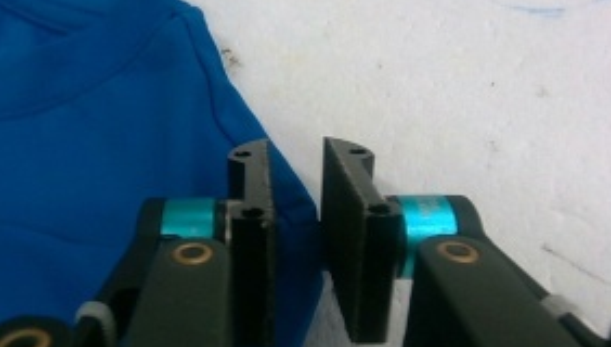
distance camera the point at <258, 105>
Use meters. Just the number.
0.127
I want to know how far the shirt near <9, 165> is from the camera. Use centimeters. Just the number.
11.2
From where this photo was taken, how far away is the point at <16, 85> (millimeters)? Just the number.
121
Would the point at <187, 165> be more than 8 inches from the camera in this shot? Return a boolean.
false
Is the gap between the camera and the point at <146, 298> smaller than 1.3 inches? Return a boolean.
false
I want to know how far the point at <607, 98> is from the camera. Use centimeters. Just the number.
12.9
